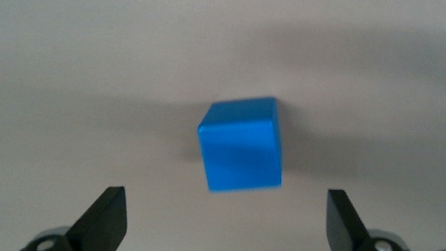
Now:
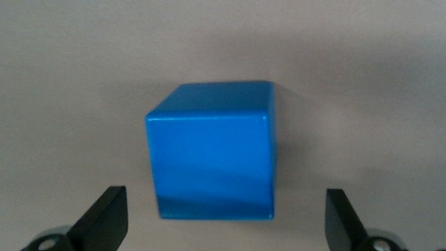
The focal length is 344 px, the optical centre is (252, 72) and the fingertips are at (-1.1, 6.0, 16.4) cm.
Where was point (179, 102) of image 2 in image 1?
[215, 116]
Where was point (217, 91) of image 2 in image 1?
[238, 106]
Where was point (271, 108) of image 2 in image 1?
[275, 117]
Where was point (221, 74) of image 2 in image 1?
[238, 93]
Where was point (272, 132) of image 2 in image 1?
[276, 134]
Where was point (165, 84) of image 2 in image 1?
[202, 102]
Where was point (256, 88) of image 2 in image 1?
[264, 103]
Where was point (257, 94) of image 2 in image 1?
[264, 107]
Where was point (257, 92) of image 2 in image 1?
[265, 106]
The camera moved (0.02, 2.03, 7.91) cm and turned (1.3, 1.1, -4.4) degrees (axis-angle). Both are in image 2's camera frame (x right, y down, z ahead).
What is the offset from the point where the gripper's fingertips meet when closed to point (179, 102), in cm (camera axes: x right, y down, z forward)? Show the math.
In image 1: (215, 116)
Lens distortion: small
Without the rotation = (215, 116) rotated by (-1.3, -1.1, 4.4) degrees = (205, 121)
Disparity in x = 205 - 179 = 26 px
Pixels from centre = 205 - 252 = -47 px
Depth = (focal length · move right - pixels from centre · move ahead) / disparity = (344 · 0.02 - (-47) · 7.91) / 26 = (6.88 - (-371.77)) / 26 = 378.65 / 26 = 14.6 cm
Right of the camera = (x - centre x) · depth / focal length = (179 - 252) · 14.6 / 344 = -3.1 cm
Down from the camera = (y - centre y) · depth / focal length = (102 - 72) · 14.6 / 344 = 1.3 cm
Offset = (right, down, depth) - fingertips = (-3.1, 1.3, 14.6) - (-1.1, 6.0, 16.4) = (-2.0, -4.7, -1.8) cm
Between the fingers? no
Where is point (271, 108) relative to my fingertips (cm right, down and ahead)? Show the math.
In image 1: (275, 117)
Lens distortion: small
Without the rotation = (275, 117) rotated by (-1.3, -1.1, 4.4) degrees = (265, 126)
Disparity in y = 126 - 108 = 18 px
Pixels from centre = 126 - 72 = 54 px
Depth = (focal length · move down - pixels from centre · move ahead) / disparity = (344 · 2.03 - 54 · 7.91) / 18 = (698.32 - 427.14) / 18 = 271.18 / 18 = 15.1 cm
Right of the camera = (x - centre x) · depth / focal length = (271 - 252) · 15.1 / 344 = 0.8 cm
Down from the camera = (y - centre y) · depth / focal length = (108 - 72) · 15.1 / 344 = 1.6 cm
Offset = (right, down, depth) - fingertips = (0.8, 1.6, 15.1) - (-1.1, 6.0, 16.4) = (1.9, -4.4, -1.3) cm
Between the fingers? no
